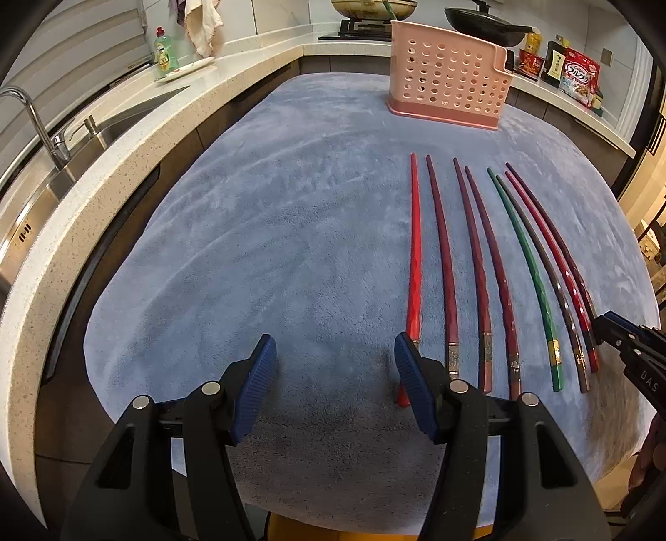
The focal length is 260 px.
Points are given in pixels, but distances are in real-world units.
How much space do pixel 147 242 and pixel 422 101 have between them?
38.3 centimetres

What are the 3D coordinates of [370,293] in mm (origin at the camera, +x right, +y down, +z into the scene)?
(24, 15, 167)

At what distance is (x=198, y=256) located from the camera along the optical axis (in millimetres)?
185

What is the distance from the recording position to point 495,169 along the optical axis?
247 millimetres

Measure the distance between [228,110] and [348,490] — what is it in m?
0.52

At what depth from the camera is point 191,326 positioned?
0.16 metres

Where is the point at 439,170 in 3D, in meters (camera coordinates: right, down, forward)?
(0.110, -0.104, 0.238)

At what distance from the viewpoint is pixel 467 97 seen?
26.9 cm

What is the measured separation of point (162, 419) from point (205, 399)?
1.9 cm

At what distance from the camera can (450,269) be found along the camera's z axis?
17.3 cm

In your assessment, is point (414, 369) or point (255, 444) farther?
point (255, 444)

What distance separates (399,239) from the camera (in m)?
0.19

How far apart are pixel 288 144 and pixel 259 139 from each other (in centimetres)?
4.6

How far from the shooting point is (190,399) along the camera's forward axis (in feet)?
0.22

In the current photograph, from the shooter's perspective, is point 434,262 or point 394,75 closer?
point 434,262

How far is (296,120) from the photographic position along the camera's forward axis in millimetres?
305

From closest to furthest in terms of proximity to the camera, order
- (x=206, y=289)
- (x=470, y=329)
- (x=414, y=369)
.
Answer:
(x=414, y=369) → (x=470, y=329) → (x=206, y=289)
